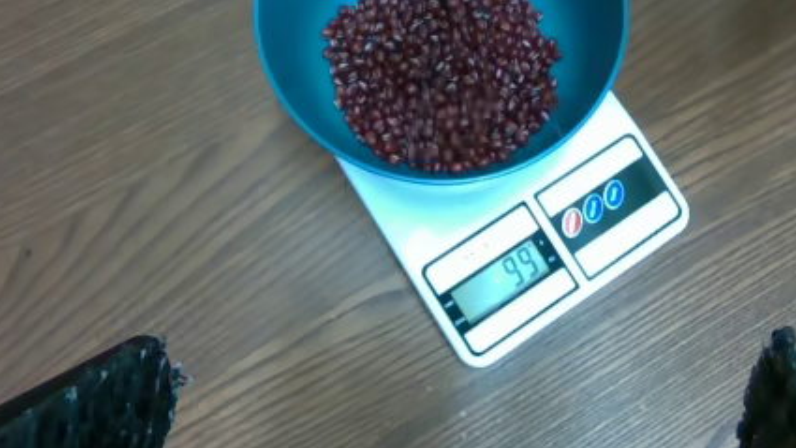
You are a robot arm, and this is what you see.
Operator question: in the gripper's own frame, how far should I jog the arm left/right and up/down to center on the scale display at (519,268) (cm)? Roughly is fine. Right: 3 cm and down: 13 cm.
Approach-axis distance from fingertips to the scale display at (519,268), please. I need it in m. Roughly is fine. 0.20 m.
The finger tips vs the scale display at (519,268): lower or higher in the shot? Lower.
